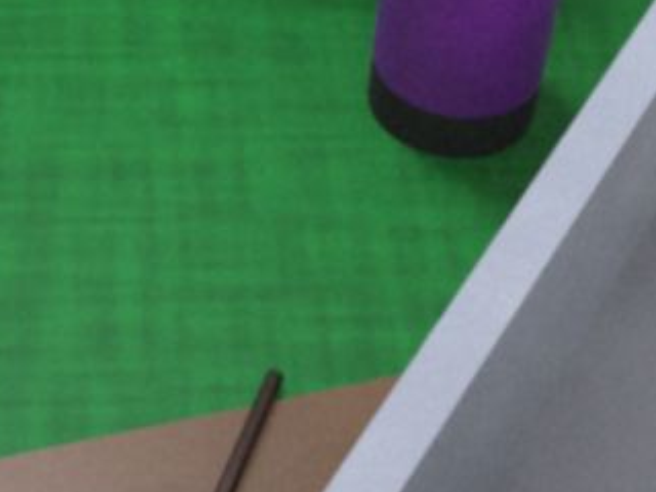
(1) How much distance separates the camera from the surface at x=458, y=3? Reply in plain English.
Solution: Estimated at 55.5 cm.
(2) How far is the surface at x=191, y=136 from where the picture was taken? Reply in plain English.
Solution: Maybe 59.0 cm.
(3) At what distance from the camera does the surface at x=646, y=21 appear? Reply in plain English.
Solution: Maybe 52.0 cm.
